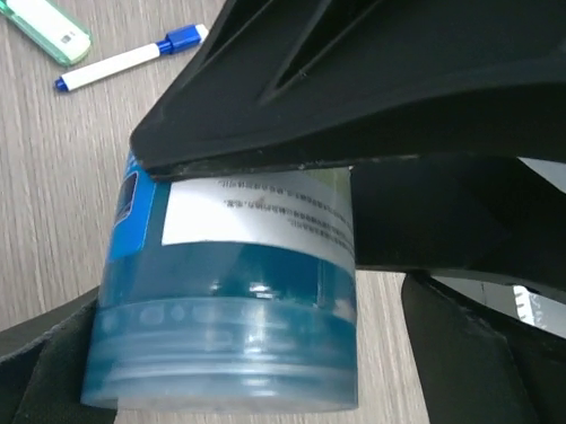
Which is more close to camera, the spot at (206,289) or the point at pixel (183,37)? Tell me briefly.
Answer: Should be the spot at (206,289).
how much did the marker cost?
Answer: i can't tell the price of the marker from a photo.
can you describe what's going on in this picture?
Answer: a black gripper is around a shiny blue container with a white printed label, above a greyish wood-grain surface. a white marker with blue ends lies in the upper left, next to part of a green and white object.
The round blue jar at pixel (229,291) — depth (cm)? Answer in a sentence.
Answer: It's roughly 8.3 cm from the lens.
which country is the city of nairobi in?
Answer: kenya
Is the separation between the point at pixel (24,7) and the camera under 20 cm?
Answer: No.
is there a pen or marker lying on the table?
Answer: yes, there is
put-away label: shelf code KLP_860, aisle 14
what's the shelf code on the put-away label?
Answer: the shelf code is KLP_860.
